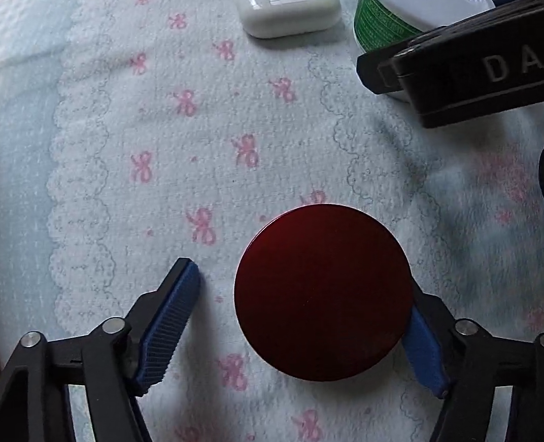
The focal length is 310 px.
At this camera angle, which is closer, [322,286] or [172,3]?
[322,286]

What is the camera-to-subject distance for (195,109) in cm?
13.7

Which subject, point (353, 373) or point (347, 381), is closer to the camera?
point (353, 373)

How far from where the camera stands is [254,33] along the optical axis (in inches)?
5.64

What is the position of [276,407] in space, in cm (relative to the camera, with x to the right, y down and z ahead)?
(0.0, 7.4, 10.8)

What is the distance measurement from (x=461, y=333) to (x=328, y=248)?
45mm

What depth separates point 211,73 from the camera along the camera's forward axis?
14.2 centimetres

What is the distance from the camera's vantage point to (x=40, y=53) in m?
0.143

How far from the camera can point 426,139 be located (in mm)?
136

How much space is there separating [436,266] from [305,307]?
0.074m

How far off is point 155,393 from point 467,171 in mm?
175

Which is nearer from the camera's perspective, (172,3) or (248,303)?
(248,303)

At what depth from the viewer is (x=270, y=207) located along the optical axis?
12.8 cm

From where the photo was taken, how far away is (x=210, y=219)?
0.127 metres

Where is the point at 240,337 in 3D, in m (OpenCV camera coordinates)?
(-0.012, 0.046, 0.116)

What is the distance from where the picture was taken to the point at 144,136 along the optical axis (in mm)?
134

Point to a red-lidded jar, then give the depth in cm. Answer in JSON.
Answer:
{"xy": [323, 293], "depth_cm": 8.4}

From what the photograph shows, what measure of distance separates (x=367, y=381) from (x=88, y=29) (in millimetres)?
245
